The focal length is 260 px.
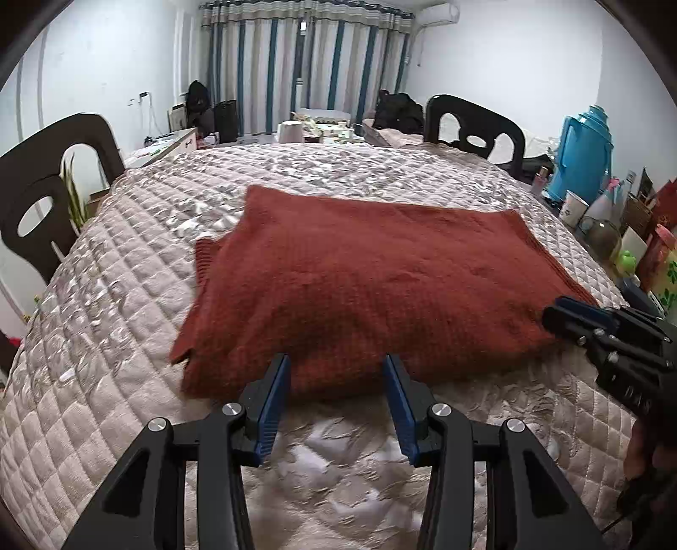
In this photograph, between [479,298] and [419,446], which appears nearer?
[419,446]

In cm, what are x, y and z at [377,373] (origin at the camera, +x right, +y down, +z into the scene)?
(2.1, 4.1, 12.4)

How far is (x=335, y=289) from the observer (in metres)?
0.14

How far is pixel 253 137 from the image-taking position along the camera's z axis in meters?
3.34

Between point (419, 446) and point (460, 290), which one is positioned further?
point (460, 290)

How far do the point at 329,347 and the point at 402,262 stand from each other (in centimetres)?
7.5

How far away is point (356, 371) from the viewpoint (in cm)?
12.3

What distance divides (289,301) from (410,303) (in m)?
0.07

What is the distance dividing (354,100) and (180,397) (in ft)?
14.63

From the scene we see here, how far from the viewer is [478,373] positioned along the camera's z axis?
0.14 meters

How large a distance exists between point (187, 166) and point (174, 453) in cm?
47.0

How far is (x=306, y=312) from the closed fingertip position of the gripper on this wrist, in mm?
27

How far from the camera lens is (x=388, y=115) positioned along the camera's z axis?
2552mm

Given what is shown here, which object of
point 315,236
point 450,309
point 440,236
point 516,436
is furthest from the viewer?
point 440,236

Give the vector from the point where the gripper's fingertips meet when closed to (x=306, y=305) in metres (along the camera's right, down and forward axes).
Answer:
(-0.014, -0.027, 0.002)

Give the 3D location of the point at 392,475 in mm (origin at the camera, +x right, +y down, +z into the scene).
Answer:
(30, 93, 105)

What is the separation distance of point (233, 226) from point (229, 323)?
15.5cm

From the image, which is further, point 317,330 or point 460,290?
point 460,290

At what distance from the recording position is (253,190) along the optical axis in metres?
0.21

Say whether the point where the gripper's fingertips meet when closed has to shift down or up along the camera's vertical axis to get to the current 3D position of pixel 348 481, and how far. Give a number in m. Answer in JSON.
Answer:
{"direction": "down", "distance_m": 0.059}

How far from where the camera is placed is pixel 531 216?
1.219 ft

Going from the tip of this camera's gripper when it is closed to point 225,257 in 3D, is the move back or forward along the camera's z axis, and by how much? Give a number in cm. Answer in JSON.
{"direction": "forward", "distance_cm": 2.2}

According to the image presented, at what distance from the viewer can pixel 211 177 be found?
334 millimetres

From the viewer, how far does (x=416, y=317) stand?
135 millimetres

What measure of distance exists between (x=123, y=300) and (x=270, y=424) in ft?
0.58

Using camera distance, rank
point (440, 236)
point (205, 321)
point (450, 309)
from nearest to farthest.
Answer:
point (205, 321), point (450, 309), point (440, 236)

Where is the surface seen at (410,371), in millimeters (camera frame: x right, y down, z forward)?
(40, 42, 128)
